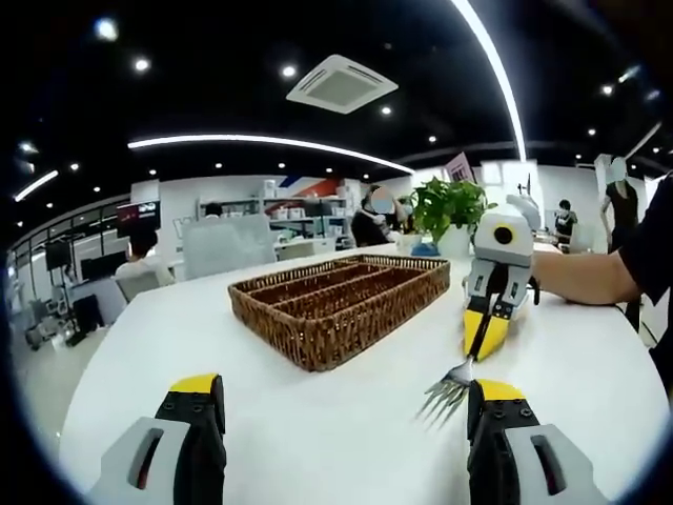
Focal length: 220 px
Input: What distance is point (x=459, y=330) from the camera at? I need it in inches.
Output: Roughly 9.5in.
Input: Camera-to-point (x=350, y=303) range? I need it in inches.
Output: Roughly 13.1in.
Input: depth of point (x=497, y=183)
I need it in inches.
Output: Roughly 140.1in.
Input: please estimate depth for point (x=422, y=123)
I need it in inches.
Output: Roughly 112.5in.
Input: Which is nearer to the camera, would you say: point (x=195, y=320) or point (x=405, y=358)?
Output: Point (x=405, y=358).
Input: Along the viewing direction, how far away is point (x=360, y=93)? I need it in inches.
Output: Roughly 73.7in.
Input: How far apart, point to point, are point (x=497, y=183) and point (x=360, y=93)? I need it in inches.
Output: Roughly 134.3in.
